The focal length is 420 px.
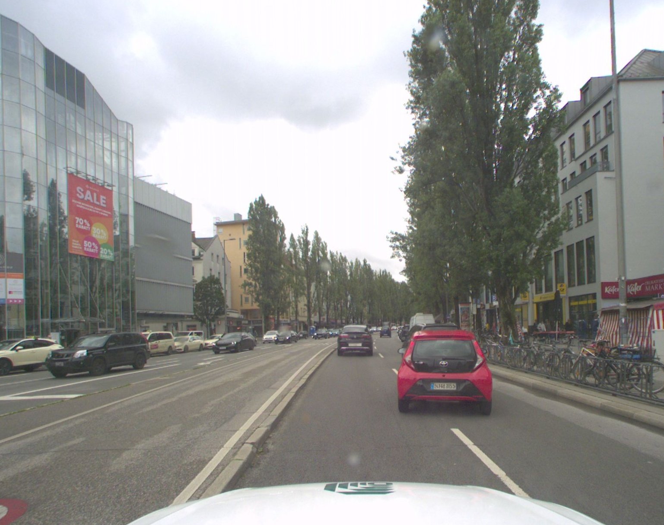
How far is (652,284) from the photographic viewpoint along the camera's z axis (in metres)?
27.0

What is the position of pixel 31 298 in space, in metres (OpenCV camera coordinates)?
(-23.42, 2.95, 34.08)

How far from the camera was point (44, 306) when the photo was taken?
3436 cm

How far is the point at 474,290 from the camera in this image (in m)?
31.4

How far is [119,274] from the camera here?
4217 cm

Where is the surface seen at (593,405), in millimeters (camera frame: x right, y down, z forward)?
(4845, 2588, 7203)

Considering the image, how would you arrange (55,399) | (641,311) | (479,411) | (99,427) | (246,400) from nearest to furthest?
(99,427), (479,411), (246,400), (55,399), (641,311)

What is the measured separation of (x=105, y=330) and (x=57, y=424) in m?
37.1

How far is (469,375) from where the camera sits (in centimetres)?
660

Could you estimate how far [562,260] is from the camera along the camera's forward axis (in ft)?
123

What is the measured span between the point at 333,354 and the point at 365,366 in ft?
25.5

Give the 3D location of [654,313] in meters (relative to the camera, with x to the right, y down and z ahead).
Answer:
(11.68, 1.82, 14.42)

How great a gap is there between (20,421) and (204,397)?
2.98 meters

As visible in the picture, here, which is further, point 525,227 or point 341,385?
point 525,227

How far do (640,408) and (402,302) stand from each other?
231 feet

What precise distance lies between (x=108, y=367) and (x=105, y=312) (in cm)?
2616

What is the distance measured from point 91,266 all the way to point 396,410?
39.2m

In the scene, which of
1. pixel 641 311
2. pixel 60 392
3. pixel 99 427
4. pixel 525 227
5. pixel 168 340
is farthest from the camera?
pixel 168 340

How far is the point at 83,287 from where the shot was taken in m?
38.0

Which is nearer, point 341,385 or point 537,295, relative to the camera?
point 341,385

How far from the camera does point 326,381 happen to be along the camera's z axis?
11.2m

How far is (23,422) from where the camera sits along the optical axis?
6826mm
